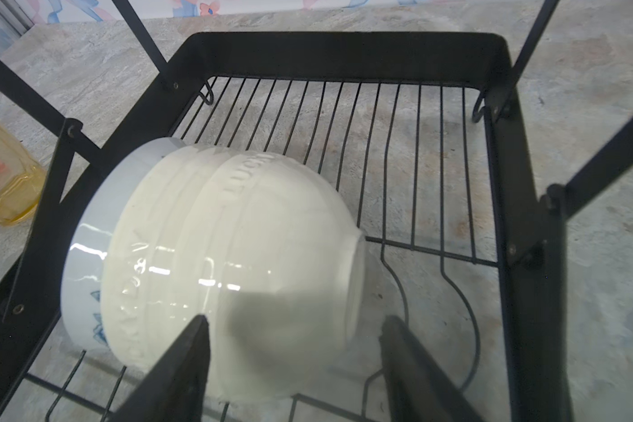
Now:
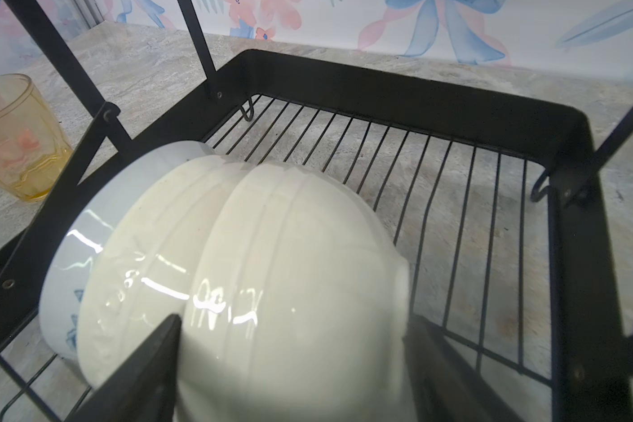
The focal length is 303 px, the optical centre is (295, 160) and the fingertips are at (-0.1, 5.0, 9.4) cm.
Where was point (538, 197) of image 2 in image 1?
[478, 117]
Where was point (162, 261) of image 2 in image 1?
[164, 250]
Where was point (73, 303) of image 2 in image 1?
[92, 304]
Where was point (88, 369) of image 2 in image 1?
[120, 350]
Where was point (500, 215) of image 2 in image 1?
[447, 139]
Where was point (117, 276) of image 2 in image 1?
[128, 266]
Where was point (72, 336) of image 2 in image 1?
[98, 331]
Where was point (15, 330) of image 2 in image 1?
[36, 347]
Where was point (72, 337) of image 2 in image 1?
[99, 332]
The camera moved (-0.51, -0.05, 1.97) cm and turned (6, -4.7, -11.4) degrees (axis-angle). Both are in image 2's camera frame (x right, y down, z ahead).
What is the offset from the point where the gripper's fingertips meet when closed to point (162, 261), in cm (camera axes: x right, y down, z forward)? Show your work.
In image 1: (164, 250)
Lens distortion: small
With the camera's turn undone = (164, 250) rotated by (-6, 4.7, 11.4) degrees = (171, 256)
Shift in x = 171 − 162 = 9 px, too small to triangulate
Depth ≈ 10.0 cm
Right of the camera ≈ -4.4 cm
Down from the camera ≈ 3.1 cm
From the fingertips = (right, down, depth) − fingertips = (-4.4, 3.1, 10.0) − (-0.1, 5.0, 9.4) = (-4.3, -1.9, 0.6) cm
Between the fingers? maybe
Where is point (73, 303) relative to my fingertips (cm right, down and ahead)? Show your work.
In image 1: (92, 304)
Lens distortion: small, but non-square pixels can throw off triangulation
Depth ≈ 11.2 cm
Right of the camera ≈ -8.2 cm
Down from the camera ≈ 5.0 cm
From the fingertips = (right, down, depth) − fingertips = (-8.2, 5.0, 11.2) − (-0.1, 5.0, 9.4) = (-8.1, 0.0, 1.8) cm
Between the fingers? no
